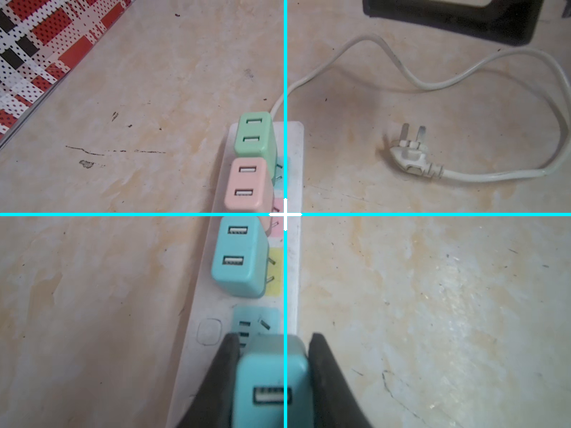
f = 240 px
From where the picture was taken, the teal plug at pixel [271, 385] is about 7.7 centimeters away.
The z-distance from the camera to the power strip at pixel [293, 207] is 20.2 centimeters.
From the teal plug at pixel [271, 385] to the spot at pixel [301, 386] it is 0.9 centimeters.
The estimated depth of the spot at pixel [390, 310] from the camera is 19.0 centimeters.
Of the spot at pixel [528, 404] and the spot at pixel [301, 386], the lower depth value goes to the spot at pixel [301, 386].
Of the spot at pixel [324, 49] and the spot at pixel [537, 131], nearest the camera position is the spot at pixel [537, 131].
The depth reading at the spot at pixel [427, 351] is 17.7 centimeters.
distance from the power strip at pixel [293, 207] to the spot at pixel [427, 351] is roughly 13.7 centimeters
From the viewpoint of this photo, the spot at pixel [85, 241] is 23.7 centimeters away.
